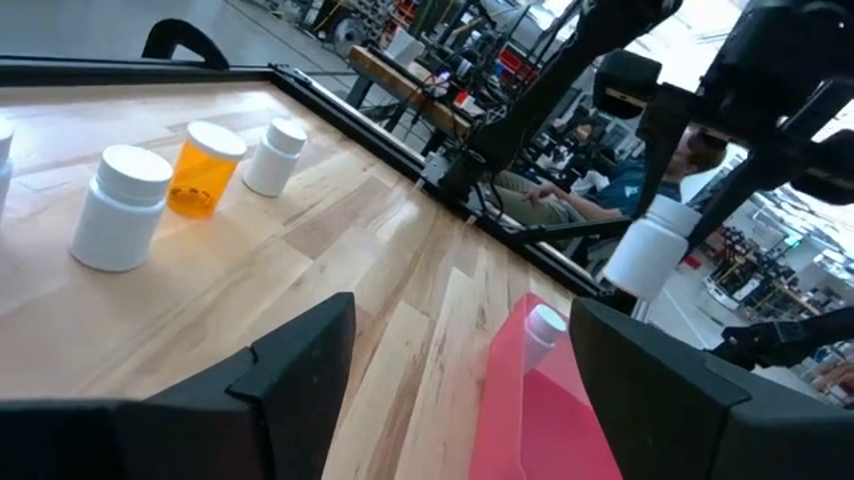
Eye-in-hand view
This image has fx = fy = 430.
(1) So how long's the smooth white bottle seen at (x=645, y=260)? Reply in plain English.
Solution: Physically, the smooth white bottle seen at (x=645, y=260) is about 71 mm in length.
